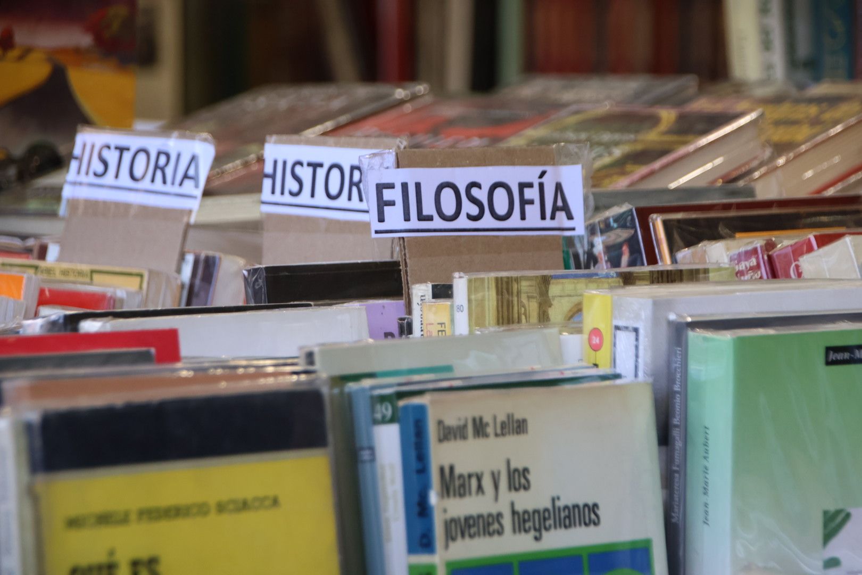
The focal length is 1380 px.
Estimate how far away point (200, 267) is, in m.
0.923
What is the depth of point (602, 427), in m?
0.584
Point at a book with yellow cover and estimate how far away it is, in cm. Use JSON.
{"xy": [553, 292], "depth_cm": 69.9}
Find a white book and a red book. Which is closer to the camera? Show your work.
White book: pixel (249, 329), depth: about 65.0 cm
Red book: pixel (76, 298), depth: about 81.5 cm
Compare the depths: 65.0 < 81.5
Closer: white book
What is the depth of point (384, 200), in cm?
76.3
